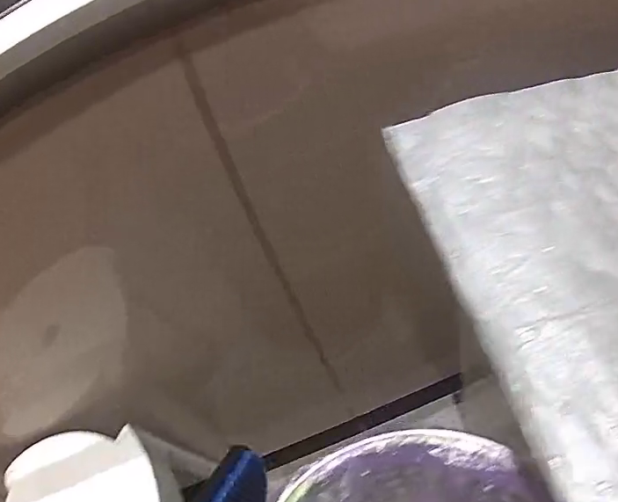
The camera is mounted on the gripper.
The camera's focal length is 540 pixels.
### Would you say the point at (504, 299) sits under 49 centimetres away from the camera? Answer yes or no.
Yes.

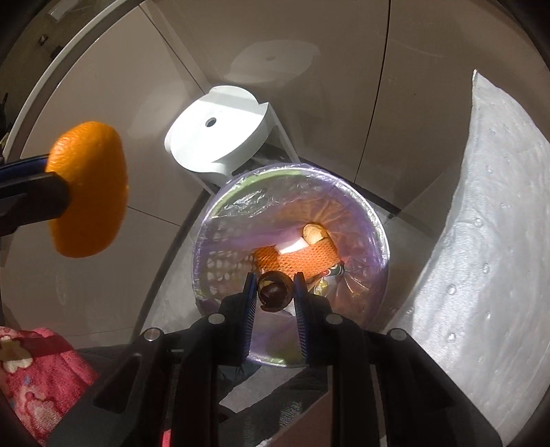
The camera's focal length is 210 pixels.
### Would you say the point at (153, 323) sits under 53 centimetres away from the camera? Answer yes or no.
No.

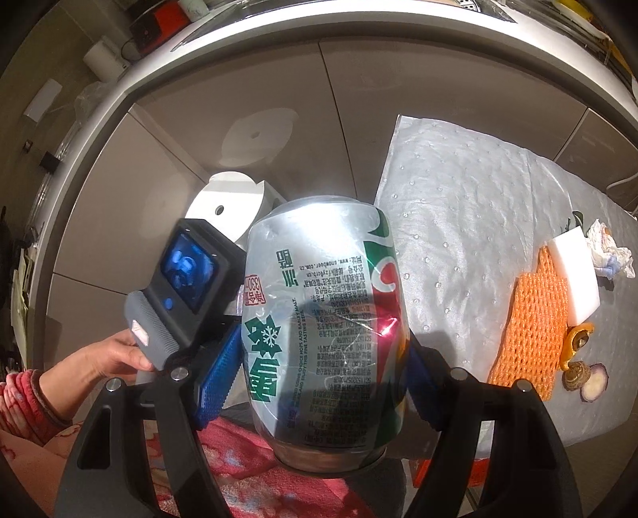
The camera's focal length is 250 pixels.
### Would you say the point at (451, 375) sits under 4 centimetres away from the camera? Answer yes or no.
No.

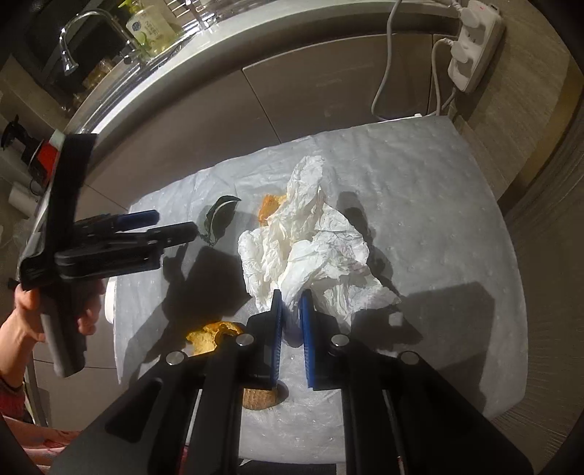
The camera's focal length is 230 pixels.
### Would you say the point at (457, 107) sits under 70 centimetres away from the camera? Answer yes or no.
Yes.

